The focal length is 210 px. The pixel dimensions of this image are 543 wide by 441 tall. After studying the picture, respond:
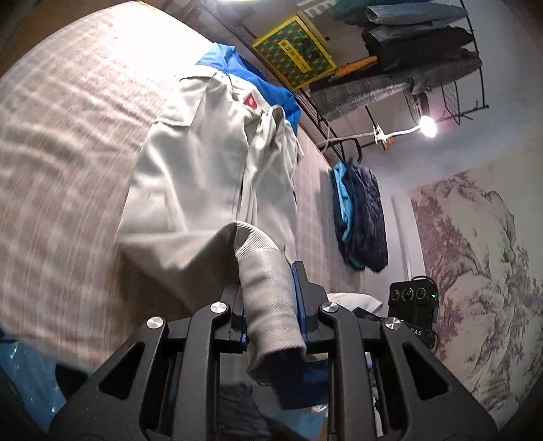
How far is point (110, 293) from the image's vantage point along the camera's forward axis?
146 mm

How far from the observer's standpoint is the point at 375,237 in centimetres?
56.5

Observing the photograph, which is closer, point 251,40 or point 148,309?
point 148,309

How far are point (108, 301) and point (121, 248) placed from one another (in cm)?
5.7

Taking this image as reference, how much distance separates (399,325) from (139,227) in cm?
20.0

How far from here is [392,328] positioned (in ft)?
0.199

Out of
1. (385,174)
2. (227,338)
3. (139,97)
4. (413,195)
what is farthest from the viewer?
(385,174)

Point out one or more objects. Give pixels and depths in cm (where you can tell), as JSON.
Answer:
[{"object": "plaid-covered bed", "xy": [61, 170]}, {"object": "pale jacket", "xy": [204, 163], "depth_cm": 25.4}]

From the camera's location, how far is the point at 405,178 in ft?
4.554

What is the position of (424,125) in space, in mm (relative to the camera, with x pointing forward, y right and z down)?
(815, 790, -469)

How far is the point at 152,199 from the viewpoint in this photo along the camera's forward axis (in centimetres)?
18.0

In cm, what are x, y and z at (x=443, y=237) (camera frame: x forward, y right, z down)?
(100.1, 108.2, 14.6)

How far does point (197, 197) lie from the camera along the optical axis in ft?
0.773

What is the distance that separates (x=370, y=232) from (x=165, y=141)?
1.790ft

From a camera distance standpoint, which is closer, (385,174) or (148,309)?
(148,309)

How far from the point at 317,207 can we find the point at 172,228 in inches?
16.79

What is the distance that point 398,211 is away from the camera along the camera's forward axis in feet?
4.323

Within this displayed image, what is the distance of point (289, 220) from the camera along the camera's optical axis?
0.386 metres
